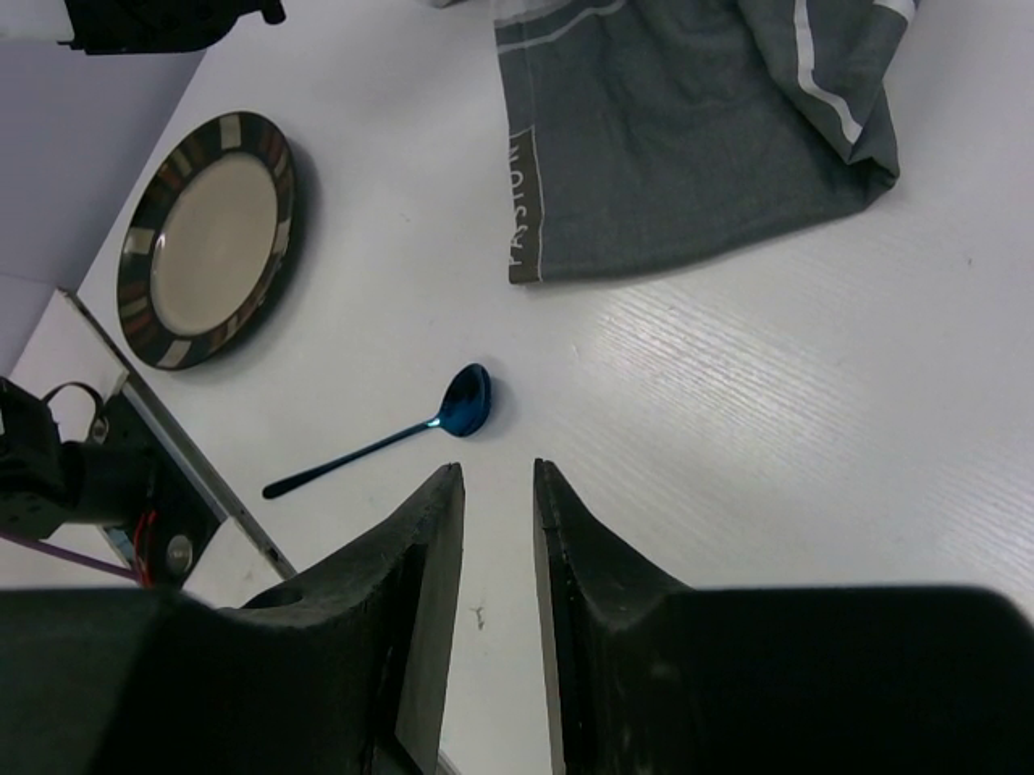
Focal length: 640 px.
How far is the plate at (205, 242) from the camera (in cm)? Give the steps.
Physical size ≈ 22.6 cm
Opposite edges: (147, 363), (269, 119)
Size in the image = √((269 − 147)² + (363 − 119)²) = 273 px
Distance = focal length × physical size / size in the image = 640 × 22.6 / 273 = 53.0 cm
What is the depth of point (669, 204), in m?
0.344
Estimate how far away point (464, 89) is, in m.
0.440
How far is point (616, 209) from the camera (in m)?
0.359
